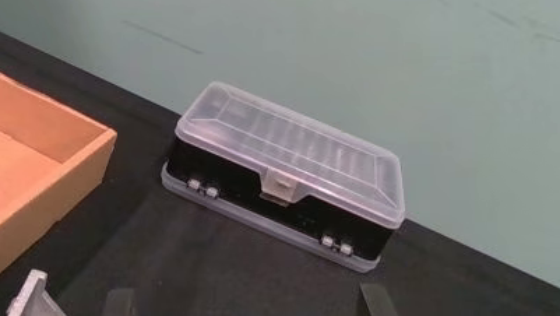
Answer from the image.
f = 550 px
- What is the true length of the box at x=313, y=186, not its size in pixels?
[1] 3.8 cm [2] 15.2 cm [3] 7.6 cm
- [2] 15.2 cm
- Work out how far the box at x=313, y=186 is from the camera's viewpoint.
[1] 17.7 cm [2] 34.3 cm
- [2] 34.3 cm
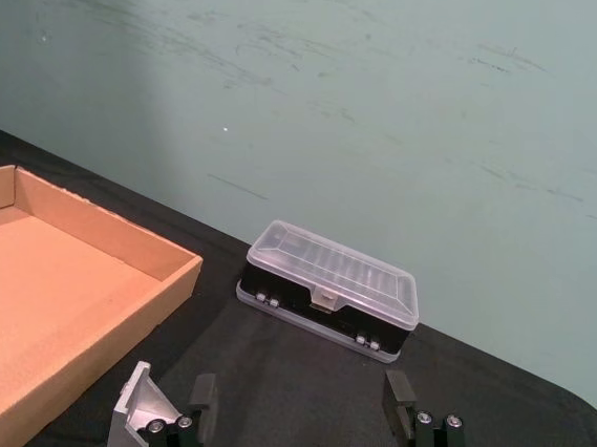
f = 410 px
- Work out how far the box at x=306, y=279 is from the camera's viewpoint.
[1] 34.8 cm [2] 49.0 cm [3] 96.8 cm [4] 68.8 cm
- [1] 34.8 cm
